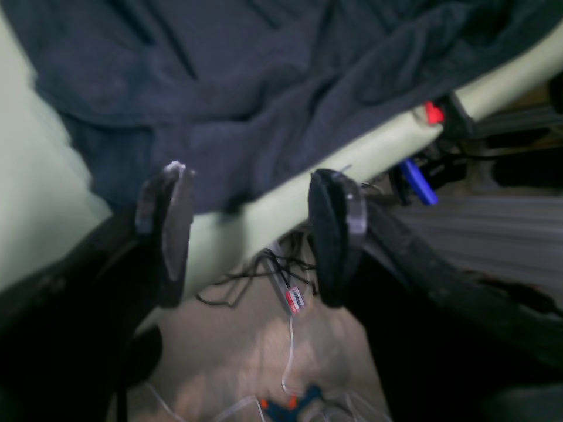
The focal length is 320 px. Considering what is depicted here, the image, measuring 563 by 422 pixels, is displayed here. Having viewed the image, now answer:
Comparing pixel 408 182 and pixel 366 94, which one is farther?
pixel 408 182

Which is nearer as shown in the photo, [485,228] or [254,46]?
[254,46]

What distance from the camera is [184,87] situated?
0.165 meters

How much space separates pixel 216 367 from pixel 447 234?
2.821 feet

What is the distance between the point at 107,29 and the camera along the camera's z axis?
0.159 m

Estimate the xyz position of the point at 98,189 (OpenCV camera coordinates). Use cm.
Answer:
(-9.4, -1.1, 15.6)

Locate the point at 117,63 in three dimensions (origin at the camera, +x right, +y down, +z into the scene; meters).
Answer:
(-0.084, -0.076, 0.157)

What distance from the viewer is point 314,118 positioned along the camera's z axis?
0.197 m

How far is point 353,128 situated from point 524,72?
232 mm

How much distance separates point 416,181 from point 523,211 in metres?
0.101

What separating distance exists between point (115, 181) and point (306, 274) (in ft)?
3.182

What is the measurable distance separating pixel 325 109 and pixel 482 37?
0.586 feet

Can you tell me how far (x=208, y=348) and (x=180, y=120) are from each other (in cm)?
93.5

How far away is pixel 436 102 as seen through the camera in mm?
260

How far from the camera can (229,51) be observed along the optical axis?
0.186 meters

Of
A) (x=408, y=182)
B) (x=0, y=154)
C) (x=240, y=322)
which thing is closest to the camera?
(x=0, y=154)

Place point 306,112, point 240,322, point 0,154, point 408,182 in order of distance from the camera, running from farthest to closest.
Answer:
point 240,322, point 408,182, point 306,112, point 0,154

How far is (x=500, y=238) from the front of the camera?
1.022 feet

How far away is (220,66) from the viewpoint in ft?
0.597

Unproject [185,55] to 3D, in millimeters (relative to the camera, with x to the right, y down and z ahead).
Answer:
(-55, -87, 176)

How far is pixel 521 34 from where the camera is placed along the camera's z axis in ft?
0.941

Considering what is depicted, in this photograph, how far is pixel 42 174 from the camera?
0.154 metres

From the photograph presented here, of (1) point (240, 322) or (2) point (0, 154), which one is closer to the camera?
(2) point (0, 154)
